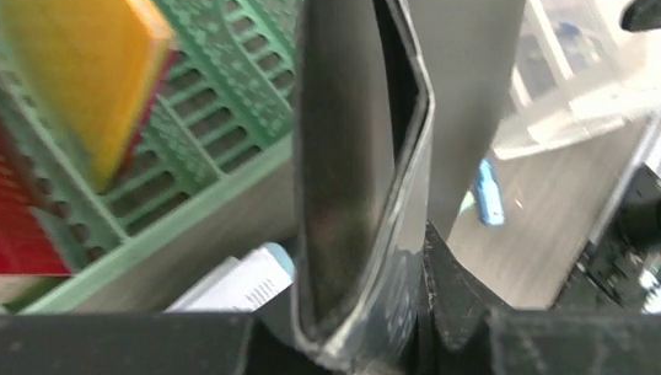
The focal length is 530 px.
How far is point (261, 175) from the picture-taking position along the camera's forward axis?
510mm

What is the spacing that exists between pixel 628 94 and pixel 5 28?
53.8 cm

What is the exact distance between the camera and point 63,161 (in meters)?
0.462

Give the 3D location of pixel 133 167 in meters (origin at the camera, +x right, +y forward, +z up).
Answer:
(-0.170, 0.486, 0.018)

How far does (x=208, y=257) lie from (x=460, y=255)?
258mm

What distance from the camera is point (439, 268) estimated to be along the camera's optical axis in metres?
0.100

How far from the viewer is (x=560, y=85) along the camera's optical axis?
0.493 m

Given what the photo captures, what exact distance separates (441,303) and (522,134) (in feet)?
1.725

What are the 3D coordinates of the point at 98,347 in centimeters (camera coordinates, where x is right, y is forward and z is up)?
(-1.4, 3.5, -1.0)

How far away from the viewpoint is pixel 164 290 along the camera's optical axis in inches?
18.47

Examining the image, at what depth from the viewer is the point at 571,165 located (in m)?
0.649

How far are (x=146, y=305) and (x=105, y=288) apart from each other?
0.115ft

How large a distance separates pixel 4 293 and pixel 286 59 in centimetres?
33.2

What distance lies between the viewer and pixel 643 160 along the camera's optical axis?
68.9 cm

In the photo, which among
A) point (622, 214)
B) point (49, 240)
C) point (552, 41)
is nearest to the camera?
point (49, 240)

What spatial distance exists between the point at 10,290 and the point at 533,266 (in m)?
0.491

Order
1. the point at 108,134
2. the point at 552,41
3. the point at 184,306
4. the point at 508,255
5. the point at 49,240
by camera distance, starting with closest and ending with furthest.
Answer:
1. the point at 49,240
2. the point at 108,134
3. the point at 184,306
4. the point at 552,41
5. the point at 508,255

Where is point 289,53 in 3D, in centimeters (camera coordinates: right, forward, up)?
(-4.1, 55.6, 14.0)

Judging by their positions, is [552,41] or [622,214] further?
[622,214]

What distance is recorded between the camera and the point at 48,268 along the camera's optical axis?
0.344 m

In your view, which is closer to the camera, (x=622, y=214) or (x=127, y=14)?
(x=127, y=14)

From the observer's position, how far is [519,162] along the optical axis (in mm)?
624

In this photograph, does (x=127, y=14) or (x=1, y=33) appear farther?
(x=1, y=33)
